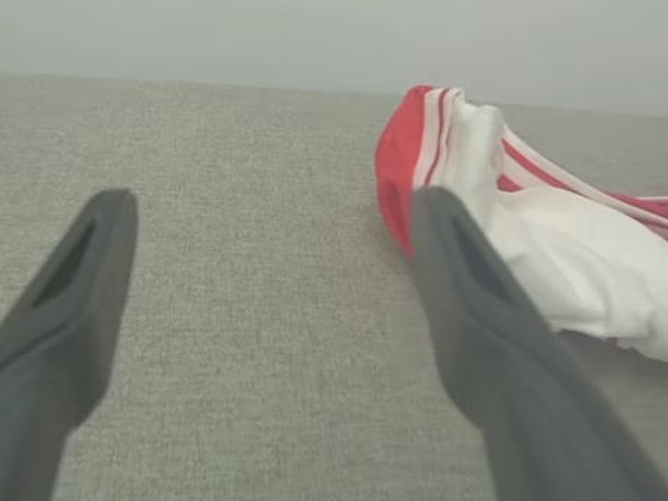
camera-to-spot at pixel 314,362 distance (inches): 10
sensor-to-spot at pixel 644,240 distance (inches): 10
far object the spot at pixel 402,412 vs the spot at pixel 488,378: spot at pixel 402,412
the spot at pixel 200,480 distance from viewpoint (inches): 8
camera depth of the spot at pixel 227,398 (inches): 9
depth of the spot at pixel 278,405 (inches): 9
est. distance the spot at pixel 227,398 to the spot at pixel 488,378 (inches): 7
